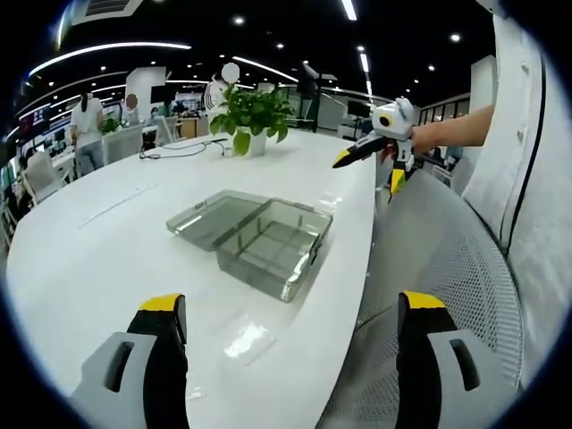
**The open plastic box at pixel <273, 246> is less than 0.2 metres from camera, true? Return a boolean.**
false

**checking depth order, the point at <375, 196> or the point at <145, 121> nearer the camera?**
the point at <375, 196>

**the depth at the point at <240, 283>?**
about 0.229 metres

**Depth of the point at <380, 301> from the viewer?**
about 0.222 metres

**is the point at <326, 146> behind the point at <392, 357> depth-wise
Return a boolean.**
true

